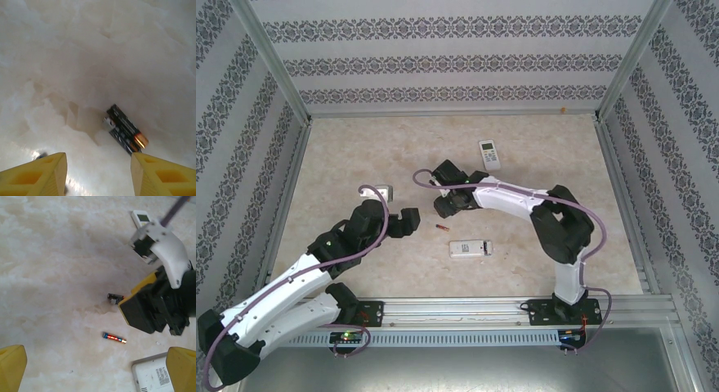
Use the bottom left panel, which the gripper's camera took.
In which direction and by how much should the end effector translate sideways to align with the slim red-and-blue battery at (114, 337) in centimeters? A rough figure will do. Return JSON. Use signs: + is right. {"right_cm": 3}
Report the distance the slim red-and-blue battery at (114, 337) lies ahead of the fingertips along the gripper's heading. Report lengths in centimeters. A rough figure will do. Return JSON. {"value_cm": 15}
